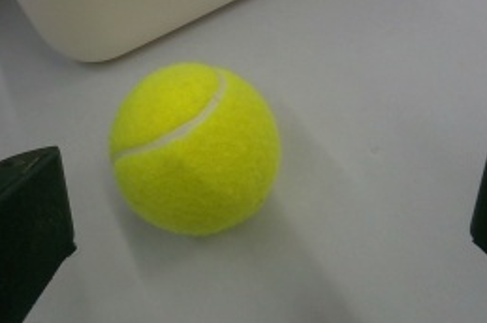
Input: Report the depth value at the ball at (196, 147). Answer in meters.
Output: Somewhere near 0.133m.
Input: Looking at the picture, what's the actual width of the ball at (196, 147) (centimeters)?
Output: Close to 6.3cm.
